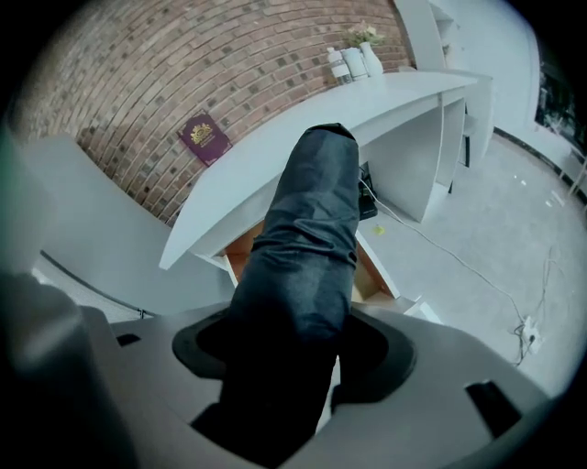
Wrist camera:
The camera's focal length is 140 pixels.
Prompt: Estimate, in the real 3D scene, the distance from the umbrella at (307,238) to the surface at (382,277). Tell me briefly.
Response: Looks like 23 cm.

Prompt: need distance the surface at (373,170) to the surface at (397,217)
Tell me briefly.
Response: roughly 33 cm

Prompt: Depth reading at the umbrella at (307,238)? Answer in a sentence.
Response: That's 9 cm.

